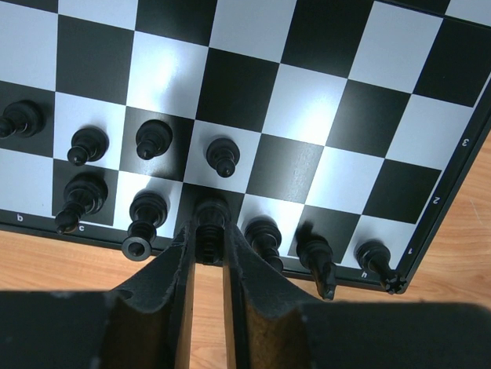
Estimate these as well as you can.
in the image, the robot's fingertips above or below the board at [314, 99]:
below
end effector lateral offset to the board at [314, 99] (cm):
right by 4.7
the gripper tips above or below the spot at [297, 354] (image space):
above
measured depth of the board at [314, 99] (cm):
15.4
